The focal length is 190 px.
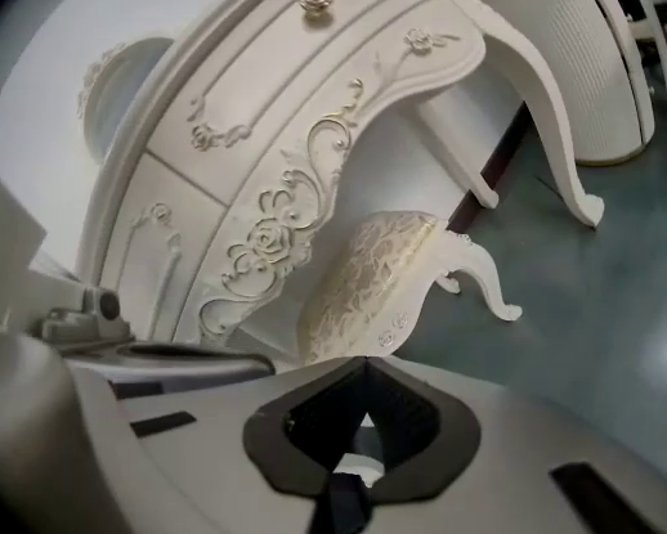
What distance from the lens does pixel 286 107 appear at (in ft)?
0.481

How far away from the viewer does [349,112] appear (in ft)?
0.486

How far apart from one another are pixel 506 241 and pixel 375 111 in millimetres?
625

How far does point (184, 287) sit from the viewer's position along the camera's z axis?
0.186 m

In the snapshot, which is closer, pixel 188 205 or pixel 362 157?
pixel 188 205

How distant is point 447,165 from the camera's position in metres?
0.546

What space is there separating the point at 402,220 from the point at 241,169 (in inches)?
8.71

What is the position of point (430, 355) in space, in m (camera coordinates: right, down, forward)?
(0.309, 0.295, 0.555)

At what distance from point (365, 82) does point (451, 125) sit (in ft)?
2.115

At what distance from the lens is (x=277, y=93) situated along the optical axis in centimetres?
14.1

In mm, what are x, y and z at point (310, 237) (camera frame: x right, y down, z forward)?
(-22, -28, 189)

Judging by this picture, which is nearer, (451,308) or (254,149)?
(254,149)

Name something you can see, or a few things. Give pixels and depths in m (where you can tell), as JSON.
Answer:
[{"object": "stool", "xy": [368, 279], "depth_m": 0.272}, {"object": "fancy white counter", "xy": [335, 57]}]

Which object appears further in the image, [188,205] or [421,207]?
[421,207]

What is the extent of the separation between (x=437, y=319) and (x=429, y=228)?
490mm

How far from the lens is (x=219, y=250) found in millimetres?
181

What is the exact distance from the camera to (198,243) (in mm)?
177

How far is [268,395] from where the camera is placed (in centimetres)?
6.5
